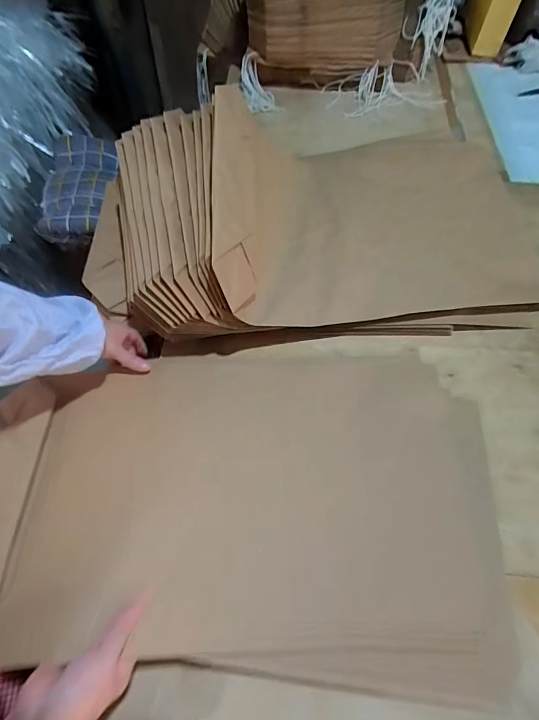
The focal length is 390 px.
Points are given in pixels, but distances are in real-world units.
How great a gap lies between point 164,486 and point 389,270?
19.62 inches

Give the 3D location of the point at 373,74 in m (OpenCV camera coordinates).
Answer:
(0.240, -0.649, 0.970)

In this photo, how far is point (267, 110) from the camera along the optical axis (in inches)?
39.95

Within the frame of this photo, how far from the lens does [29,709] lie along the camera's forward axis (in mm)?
274

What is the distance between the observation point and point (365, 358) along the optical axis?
0.615 m

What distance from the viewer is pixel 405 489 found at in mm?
504

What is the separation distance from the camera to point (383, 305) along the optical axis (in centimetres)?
64.5

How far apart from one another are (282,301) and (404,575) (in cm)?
42.4

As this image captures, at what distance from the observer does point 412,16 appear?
0.954 m

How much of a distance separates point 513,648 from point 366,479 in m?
0.247

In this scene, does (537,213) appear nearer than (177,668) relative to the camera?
No

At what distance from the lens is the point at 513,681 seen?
40.0cm

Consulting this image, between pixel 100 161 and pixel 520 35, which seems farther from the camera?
pixel 100 161

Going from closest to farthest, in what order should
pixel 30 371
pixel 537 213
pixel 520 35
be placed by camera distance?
pixel 30 371 < pixel 537 213 < pixel 520 35

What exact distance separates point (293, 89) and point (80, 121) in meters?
0.971

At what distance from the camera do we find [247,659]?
378 mm

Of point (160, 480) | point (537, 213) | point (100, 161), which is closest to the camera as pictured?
point (160, 480)

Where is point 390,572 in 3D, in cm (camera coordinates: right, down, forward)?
(15.0, 26.4, 45.4)

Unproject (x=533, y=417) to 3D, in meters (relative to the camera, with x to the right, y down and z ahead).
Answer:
(0.399, 0.090, 0.581)

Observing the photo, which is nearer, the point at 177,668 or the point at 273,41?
the point at 177,668

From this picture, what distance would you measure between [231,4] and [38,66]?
2.573 ft

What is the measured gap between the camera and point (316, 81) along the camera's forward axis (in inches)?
41.93

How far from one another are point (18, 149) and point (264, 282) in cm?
116.2
